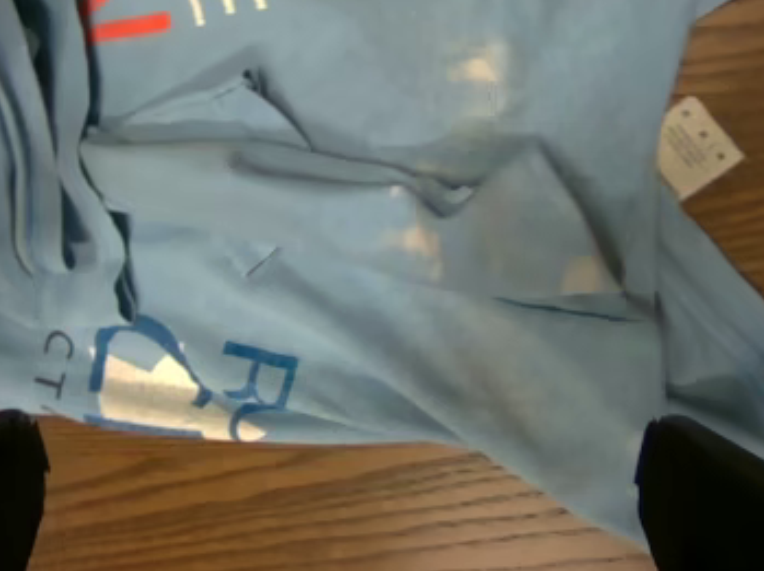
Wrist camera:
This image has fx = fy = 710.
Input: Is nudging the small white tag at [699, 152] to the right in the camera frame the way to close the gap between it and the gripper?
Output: no
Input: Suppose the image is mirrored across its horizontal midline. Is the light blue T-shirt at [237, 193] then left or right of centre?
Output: left
